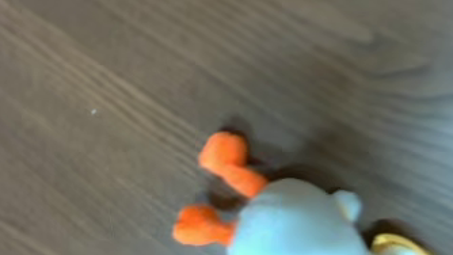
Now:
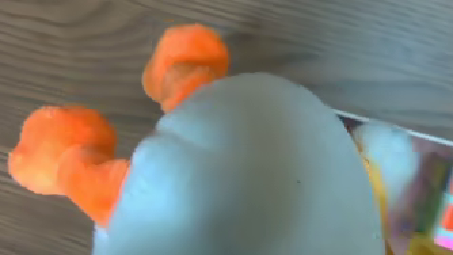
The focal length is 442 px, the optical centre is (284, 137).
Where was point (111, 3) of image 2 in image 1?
[430, 69]
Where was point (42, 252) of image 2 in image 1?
out of view
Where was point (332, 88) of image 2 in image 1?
out of view
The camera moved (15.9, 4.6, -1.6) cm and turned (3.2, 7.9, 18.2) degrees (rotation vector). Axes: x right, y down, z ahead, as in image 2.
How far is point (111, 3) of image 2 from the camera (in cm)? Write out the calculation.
Same point in image 1: (430, 69)
Lens distortion: small
Without the rotation = (430, 69) rotated by (-3.2, -7.9, -18.2) degrees = (342, 64)
Shift in x = 342 - 111 = 231 px
Pixels from centre = 342 - 284 = 58 px
Depth = (focal length × move right - pixels from centre × move ahead) / shift = (442 × 15.9 - 58 × (-1.6)) / 231 = (7027.8 - (-92.8)) / 231 = 7120.6 / 231 = 30.8 cm
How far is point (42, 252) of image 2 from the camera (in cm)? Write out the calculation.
Same point in image 1: out of view, so can't triangulate
Estimated depth ≈ 33.3 cm
